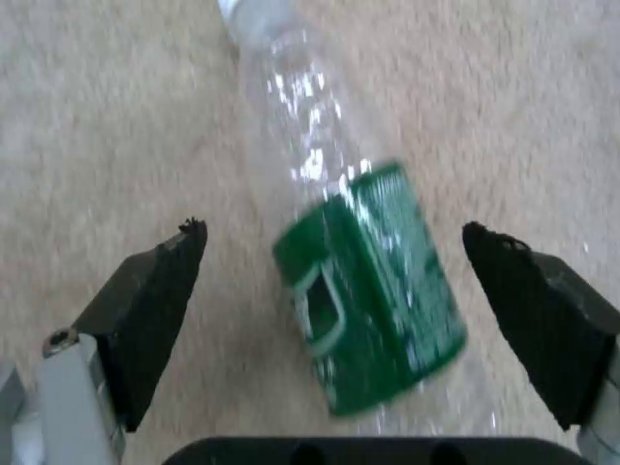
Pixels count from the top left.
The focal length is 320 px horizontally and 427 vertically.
(1) Of the two, the bottle at x=362, y=277 and the spot at x=30, y=24, which is closest to the camera?
Solution: bottle at x=362, y=277
(2) From the camera, how far is the spot at x=518, y=121? Give it in cm. Digits only.
Solution: 19.9
(3) Tell me the distance from the viewpoint to the spot at x=475, y=387. Give it in cm. Digits only.
Solution: 16.2
(4) What is the depth value of the spot at x=310, y=238? Give it in cm. Digits only.
Solution: 9.5
(5) quick q: the spot at x=285, y=332 under 8 cm from the cam?
Solution: nope
(6) Is it the spot at x=439, y=298 or the spot at x=502, y=210 that's farther from the camera?
Solution: spot at x=502, y=210
